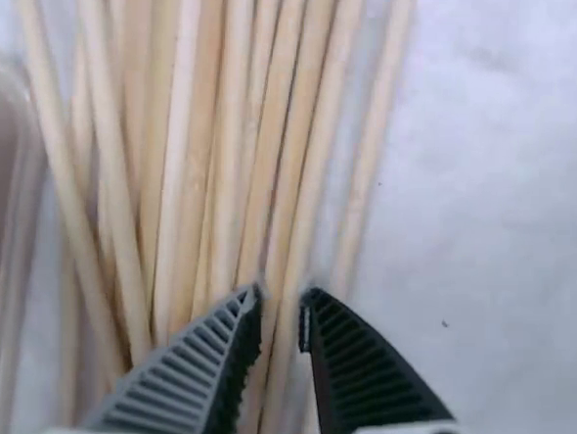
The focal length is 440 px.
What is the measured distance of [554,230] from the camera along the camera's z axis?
0.122 meters

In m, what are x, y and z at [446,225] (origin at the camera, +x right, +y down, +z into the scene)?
(0.043, 0.002, 0.123)

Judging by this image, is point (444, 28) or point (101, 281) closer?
point (444, 28)

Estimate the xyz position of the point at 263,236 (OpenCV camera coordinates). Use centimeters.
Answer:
(-0.8, 0.6, 14.6)

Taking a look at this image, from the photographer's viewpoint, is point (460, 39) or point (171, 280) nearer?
point (460, 39)

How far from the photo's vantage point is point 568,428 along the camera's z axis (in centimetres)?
14.4

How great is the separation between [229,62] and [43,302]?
9.7 centimetres

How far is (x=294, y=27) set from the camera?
12.5 cm

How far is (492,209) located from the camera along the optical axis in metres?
0.120

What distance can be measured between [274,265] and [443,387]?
0.065m

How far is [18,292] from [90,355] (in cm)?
4.0

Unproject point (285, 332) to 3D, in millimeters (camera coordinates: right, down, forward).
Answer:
(-1, 40, 154)

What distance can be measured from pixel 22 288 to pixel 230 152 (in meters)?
0.078

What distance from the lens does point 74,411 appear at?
163 mm

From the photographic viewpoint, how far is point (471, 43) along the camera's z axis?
0.106 meters

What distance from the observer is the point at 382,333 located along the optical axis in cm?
13.6

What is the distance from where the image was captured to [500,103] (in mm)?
110

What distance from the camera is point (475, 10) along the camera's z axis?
0.103m

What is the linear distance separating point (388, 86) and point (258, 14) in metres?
0.042

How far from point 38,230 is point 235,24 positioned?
0.308 feet
